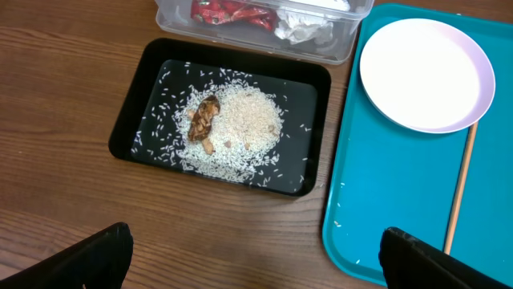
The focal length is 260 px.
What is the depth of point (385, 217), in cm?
33.4
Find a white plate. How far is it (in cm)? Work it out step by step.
Position in the image: (426, 71)
Edge pixels: (361, 59), (494, 92)
Span in the image = √((494 − 361)² + (92 − 59)²) = 137 px
Actual span ≈ 18.5 cm
Depth = focal length × actual span / span in the image = 260 × 18.5 / 137 = 35.1 cm
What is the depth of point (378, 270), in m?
0.317
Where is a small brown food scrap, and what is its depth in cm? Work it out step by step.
Position in the image: (209, 108)
Edge pixels: (194, 141), (214, 95)
Span in the image = √((214 − 194)² + (141 − 95)²) = 50 px
Actual span ≈ 7.2 cm
Depth = focal length × actual span / span in the image = 260 × 7.2 / 50 = 37.4 cm
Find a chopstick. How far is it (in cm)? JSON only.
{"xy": [469, 147], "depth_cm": 35.6}
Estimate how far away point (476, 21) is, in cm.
39.7
